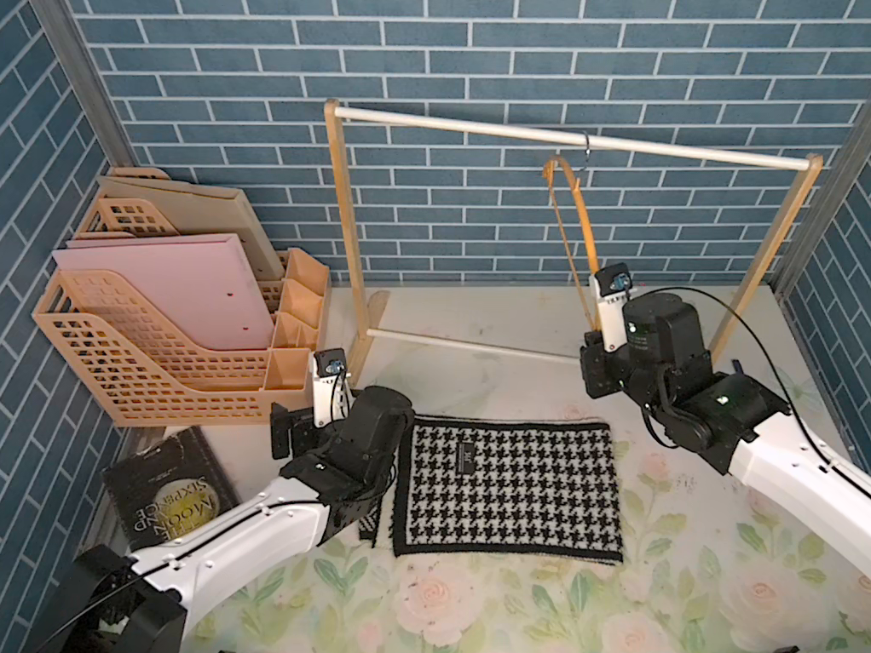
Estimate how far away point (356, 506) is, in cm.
63.2
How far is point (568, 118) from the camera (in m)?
0.991
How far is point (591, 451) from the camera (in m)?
0.975
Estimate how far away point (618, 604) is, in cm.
85.4
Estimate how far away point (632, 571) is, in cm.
88.3
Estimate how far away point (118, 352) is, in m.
0.881
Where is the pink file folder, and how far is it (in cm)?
(201, 291), 92.9 cm
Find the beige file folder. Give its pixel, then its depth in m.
(197, 209), 0.966 m
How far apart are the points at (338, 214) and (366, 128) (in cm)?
17.6
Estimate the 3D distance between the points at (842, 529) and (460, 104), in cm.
76.9
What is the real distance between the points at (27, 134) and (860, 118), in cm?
121.7
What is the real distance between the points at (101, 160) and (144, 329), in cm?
28.8
